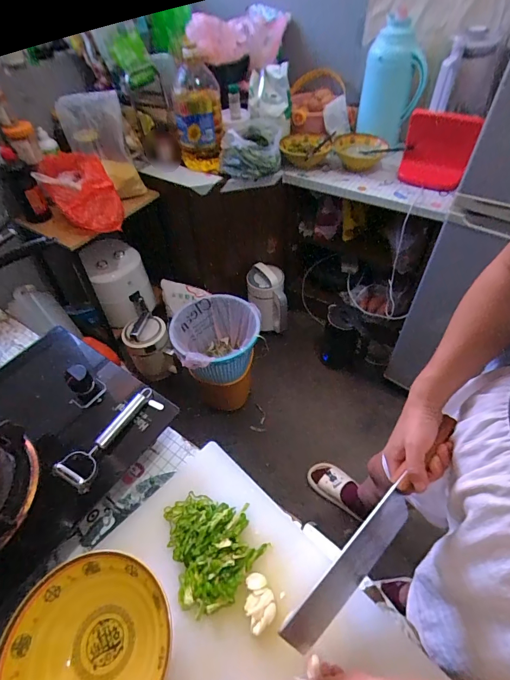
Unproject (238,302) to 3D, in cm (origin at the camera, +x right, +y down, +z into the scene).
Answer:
(-5.8, -13.8, 129.8)

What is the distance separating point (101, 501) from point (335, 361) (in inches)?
44.45

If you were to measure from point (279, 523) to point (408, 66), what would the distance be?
4.981 feet

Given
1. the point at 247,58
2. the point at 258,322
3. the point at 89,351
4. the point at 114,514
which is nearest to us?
the point at 114,514

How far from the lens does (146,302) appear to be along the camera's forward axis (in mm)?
1643

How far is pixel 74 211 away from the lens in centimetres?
117.5

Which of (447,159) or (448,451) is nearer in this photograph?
(448,451)

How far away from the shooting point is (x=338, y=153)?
135.1 cm

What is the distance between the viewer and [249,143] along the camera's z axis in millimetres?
1291

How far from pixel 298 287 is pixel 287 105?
2.540ft

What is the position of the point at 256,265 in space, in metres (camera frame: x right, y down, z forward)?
(0.006, -0.327, 1.569)

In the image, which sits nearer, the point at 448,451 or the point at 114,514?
the point at 448,451

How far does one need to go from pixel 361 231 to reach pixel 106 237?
41.99 inches

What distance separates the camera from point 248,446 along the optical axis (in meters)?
1.380

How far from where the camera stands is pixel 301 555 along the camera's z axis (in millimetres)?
507

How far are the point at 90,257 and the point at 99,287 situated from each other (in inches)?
5.15

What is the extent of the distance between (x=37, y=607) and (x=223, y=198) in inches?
52.84

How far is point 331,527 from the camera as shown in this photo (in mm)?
1146

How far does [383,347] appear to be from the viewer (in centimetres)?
152.5

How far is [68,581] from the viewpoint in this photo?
1.475ft

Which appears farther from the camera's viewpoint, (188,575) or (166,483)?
(166,483)

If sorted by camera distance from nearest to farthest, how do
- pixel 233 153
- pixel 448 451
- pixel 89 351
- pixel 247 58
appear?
1. pixel 448 451
2. pixel 89 351
3. pixel 233 153
4. pixel 247 58

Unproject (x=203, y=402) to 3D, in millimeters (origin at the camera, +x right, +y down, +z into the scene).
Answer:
(-202, 245, 1402)
